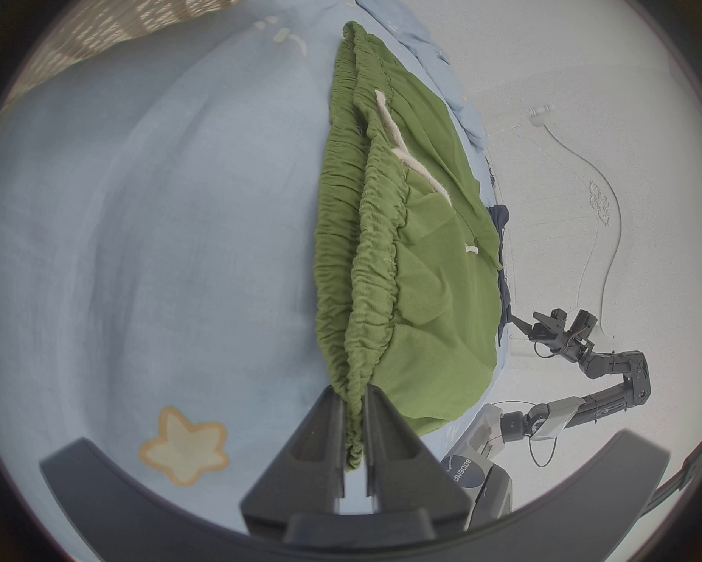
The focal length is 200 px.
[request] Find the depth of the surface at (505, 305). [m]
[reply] Roughly 0.520 meters from the viewpoint.
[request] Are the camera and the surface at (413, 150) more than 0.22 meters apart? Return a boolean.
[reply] False
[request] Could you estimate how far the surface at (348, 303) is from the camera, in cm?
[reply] I'd say 8.8 centimeters.
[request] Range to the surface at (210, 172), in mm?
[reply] 63 millimeters, roughly.
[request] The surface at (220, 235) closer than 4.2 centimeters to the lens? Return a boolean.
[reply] False
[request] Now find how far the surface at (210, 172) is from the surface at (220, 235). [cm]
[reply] Straight line: 2.7 centimeters.
